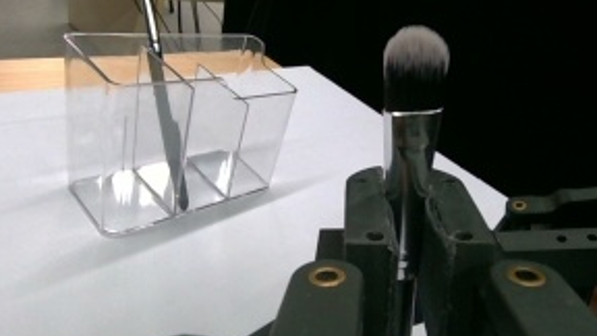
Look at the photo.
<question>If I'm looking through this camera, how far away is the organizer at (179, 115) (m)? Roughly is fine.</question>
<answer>0.25 metres</answer>
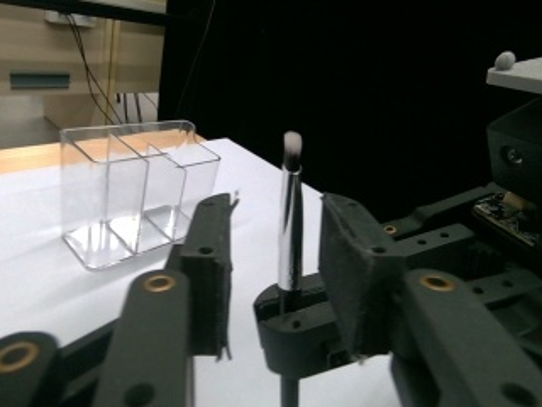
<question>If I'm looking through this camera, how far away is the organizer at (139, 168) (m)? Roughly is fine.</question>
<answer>0.28 metres</answer>
